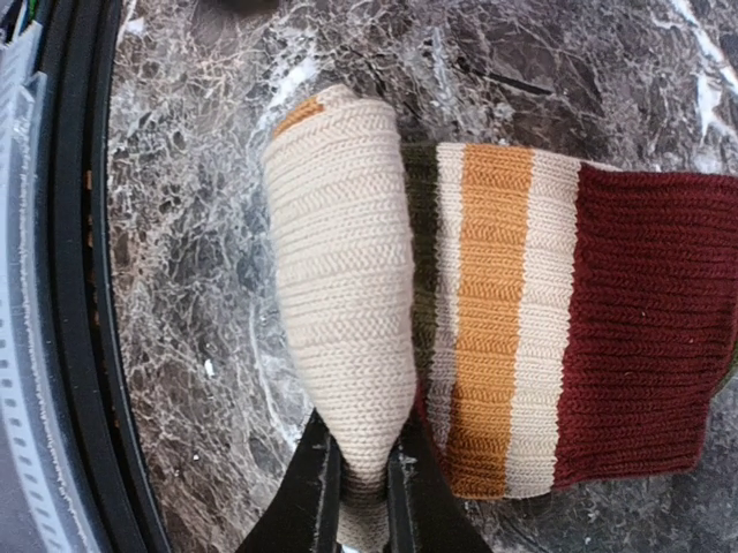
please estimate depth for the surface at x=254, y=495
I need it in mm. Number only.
111
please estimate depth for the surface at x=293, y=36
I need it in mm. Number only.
107
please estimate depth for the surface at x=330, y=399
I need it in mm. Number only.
70
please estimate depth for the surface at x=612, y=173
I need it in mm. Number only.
72
